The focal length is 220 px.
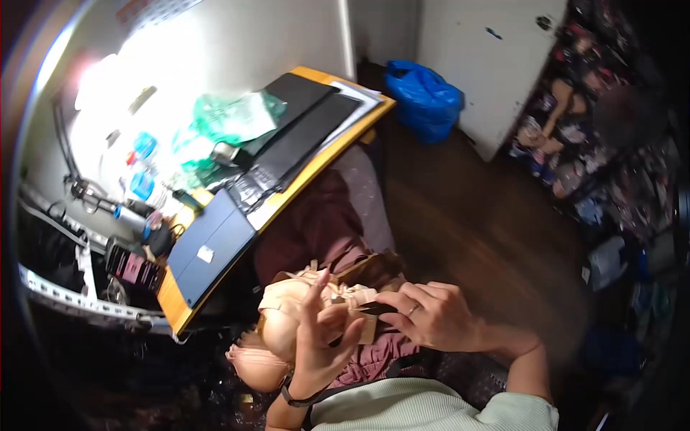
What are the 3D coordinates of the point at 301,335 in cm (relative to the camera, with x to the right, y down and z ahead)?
(-5.4, 12.4, 20.5)

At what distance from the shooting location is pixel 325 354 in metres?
0.20

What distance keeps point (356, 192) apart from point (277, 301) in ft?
1.54

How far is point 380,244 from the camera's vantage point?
0.82 metres

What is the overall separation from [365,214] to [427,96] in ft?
2.70

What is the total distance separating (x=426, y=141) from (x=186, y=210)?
124.2 centimetres

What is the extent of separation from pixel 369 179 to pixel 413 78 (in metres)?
0.81

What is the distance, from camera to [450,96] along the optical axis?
110.9 centimetres

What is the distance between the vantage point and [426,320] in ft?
0.66

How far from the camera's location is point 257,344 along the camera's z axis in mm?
382

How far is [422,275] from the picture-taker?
1.25 m

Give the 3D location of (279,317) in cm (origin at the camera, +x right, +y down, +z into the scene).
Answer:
(-12.4, 16.8, 32.8)

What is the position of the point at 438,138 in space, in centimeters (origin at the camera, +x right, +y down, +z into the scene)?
(51.9, -48.6, 121.9)

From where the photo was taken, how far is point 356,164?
75.6cm

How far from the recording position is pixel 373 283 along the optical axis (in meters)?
0.47

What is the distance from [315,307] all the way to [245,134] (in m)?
0.47

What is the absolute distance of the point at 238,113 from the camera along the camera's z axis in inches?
17.93

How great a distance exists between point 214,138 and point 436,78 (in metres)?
1.30
